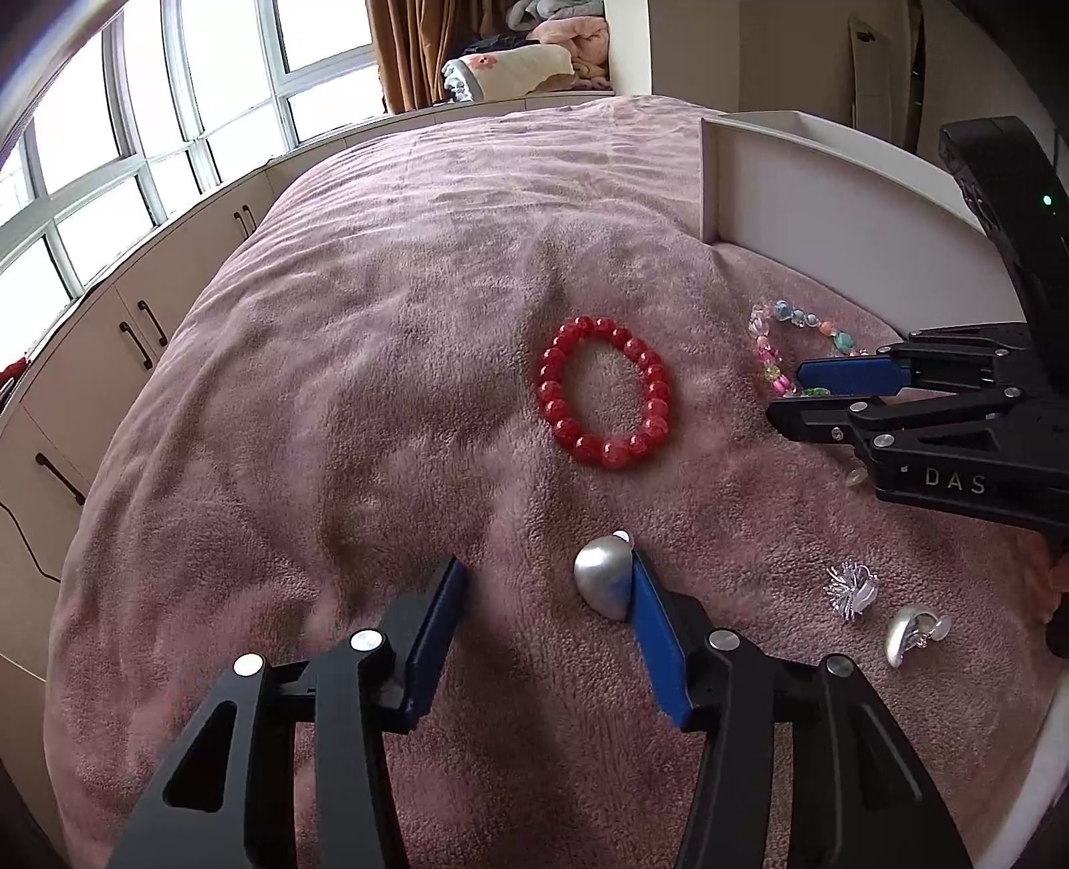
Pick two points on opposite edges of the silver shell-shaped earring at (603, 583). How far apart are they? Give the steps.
True size: about 2.3 cm
Edge pixels: (603, 536), (603, 617)
Apparent size = 617 - 536 = 81 px
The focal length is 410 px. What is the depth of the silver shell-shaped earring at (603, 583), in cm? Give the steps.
Depth = focal length * true size / apparent size = 410 * 2.3 / 81 = 11.6 cm
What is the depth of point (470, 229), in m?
0.24
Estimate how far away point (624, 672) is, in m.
0.10
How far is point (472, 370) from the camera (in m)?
0.16
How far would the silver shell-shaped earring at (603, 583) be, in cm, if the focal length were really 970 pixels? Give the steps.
Depth = focal length * true size / apparent size = 970 * 2.3 / 81 = 27.5 cm
